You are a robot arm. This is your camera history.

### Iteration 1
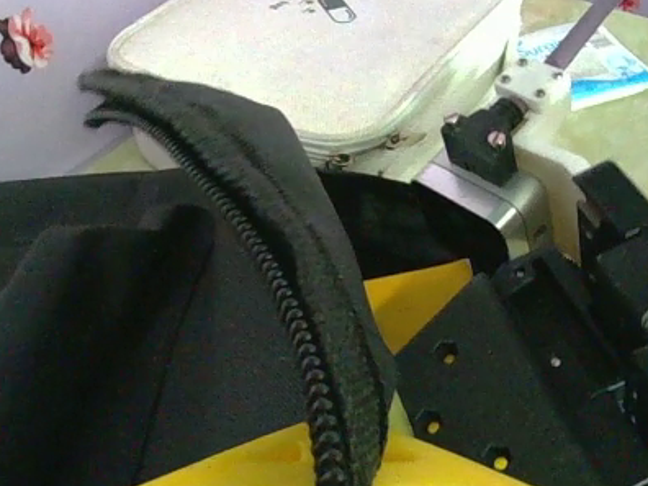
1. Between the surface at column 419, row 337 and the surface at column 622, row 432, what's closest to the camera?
surface at column 622, row 432
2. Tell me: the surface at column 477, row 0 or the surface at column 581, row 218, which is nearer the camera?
surface at column 581, row 218
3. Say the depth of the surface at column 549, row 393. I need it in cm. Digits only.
14.3
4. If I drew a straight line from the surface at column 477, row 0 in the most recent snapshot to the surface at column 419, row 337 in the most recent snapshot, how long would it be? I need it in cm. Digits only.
33.3
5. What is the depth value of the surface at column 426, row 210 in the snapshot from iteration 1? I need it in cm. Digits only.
22.3

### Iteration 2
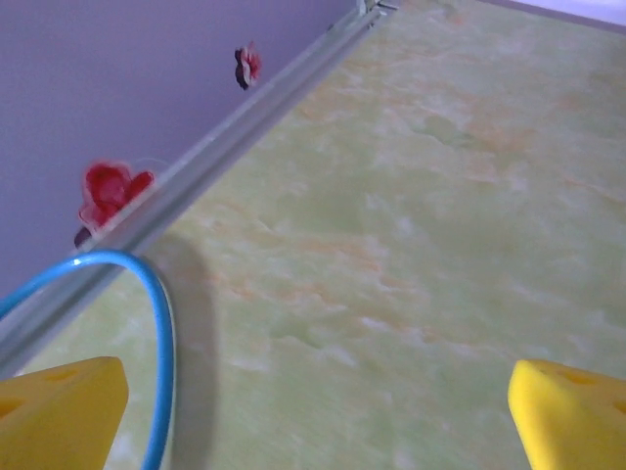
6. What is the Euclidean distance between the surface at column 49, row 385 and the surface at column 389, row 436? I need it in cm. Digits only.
15.1
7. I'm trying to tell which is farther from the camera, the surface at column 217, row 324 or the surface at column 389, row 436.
surface at column 217, row 324
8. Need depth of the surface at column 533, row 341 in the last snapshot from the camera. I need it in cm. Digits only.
20.1
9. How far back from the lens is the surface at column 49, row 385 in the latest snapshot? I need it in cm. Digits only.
7.5
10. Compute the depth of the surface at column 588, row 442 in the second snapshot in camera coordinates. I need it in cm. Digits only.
6.9
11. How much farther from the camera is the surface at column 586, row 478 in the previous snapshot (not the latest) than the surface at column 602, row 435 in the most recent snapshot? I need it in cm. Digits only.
6.6
